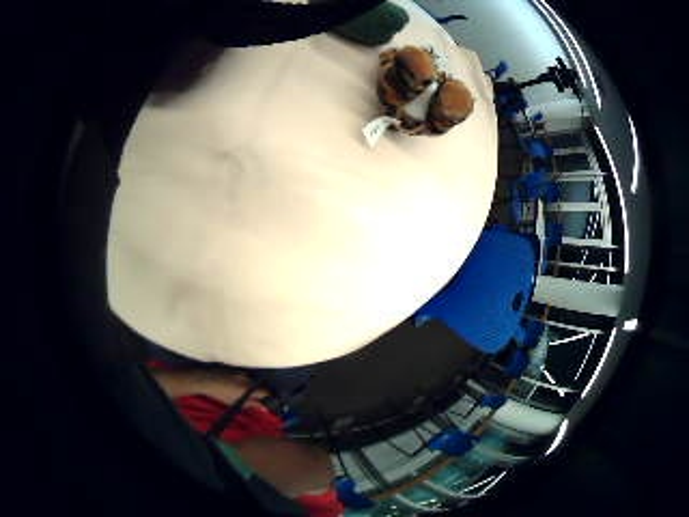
distance camera to the spot at pixel (252, 169) (cm): 12
straight-line distance the spot at pixel (412, 147) to the spot at pixel (360, 115) (cm): 8
the spot at pixel (412, 147) camera range (cm): 18
measured depth of the spot at pixel (382, 179) (cm): 17
